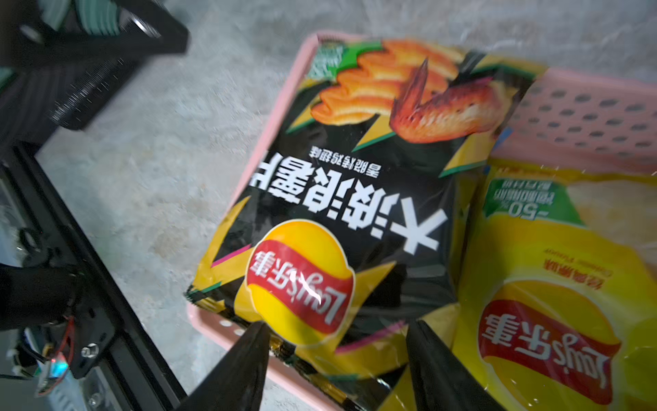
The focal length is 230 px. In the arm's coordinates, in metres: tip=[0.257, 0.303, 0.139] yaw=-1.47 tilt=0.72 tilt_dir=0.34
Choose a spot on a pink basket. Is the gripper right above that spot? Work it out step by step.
Pink basket: at (582, 123)
Spot straight below the gripper: (340, 327)
Gap right in the image ≈ 0.175 m
Gap up in the image ≈ 0.125 m
Image right, in the arm's axes = (cos(yaw), sin(yaw)) = (cos(-1.47), sin(-1.47)) = (0.101, -0.995)
Image up, in the arm's axes = (-sin(yaw), cos(yaw)) = (0.995, 0.101)
Move = gap right × image right + gap up × image up = 0.175 × (0.101, -0.995) + 0.125 × (0.995, 0.101) = (0.142, -0.162) m
Goal = tip + move = (0.257, 0.303) + (0.142, -0.162) = (0.399, 0.141) m
Length of the move = √(0.142² + (-0.162)²) = 0.215 m
Lined up (within 0.02 m)? 0.215 ≥ 0.02, so no
